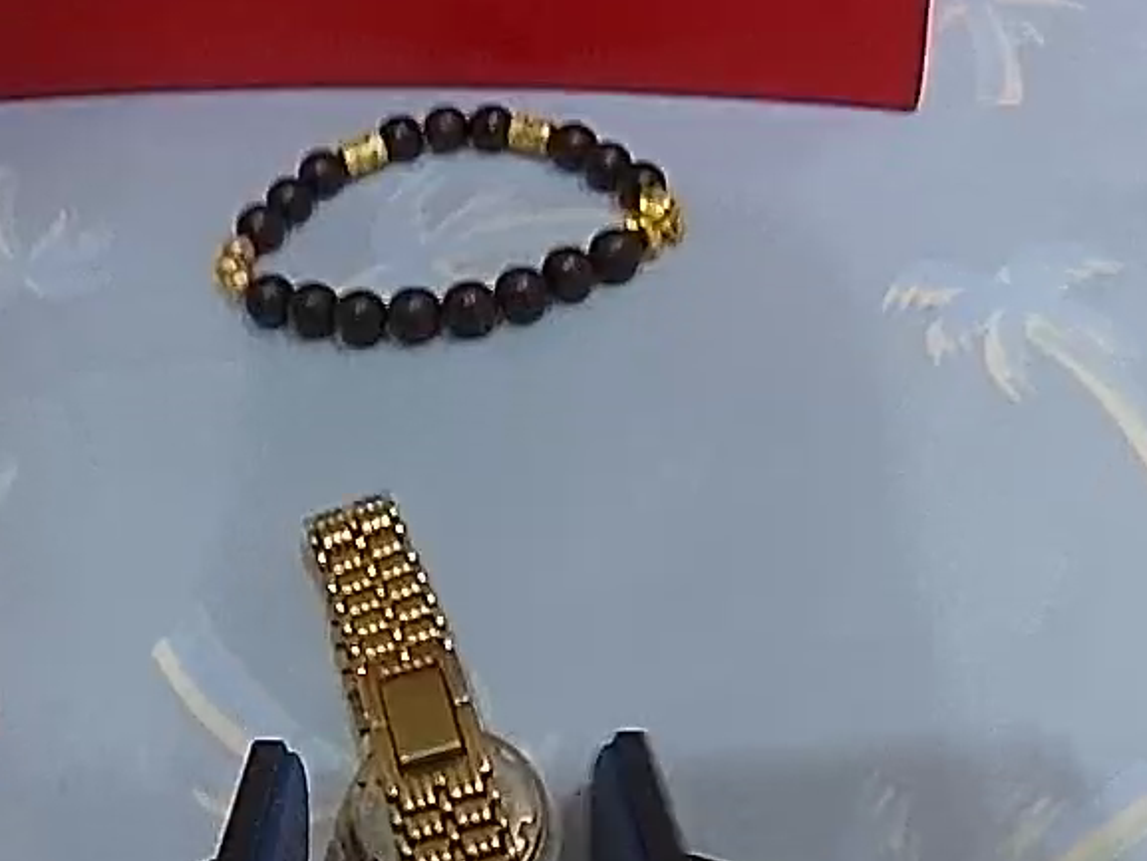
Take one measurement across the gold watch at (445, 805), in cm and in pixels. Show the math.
Physical size: about 2.3 cm
Edge pixels: (338, 823), (544, 789)
Apparent size = sqrt((544 - 338)^2 + (823 - 789)^2) = 209 px
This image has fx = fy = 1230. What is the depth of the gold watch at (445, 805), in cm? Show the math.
Depth = focal length * physical size / apparent size = 1230 * 2.3 / 209 = 13.5 cm
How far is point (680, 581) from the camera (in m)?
0.15
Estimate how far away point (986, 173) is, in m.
0.19
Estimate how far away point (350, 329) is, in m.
0.18
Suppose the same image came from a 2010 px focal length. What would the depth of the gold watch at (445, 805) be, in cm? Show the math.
Depth = focal length * physical size / apparent size = 2010 * 2.3 / 209 = 22.1 cm
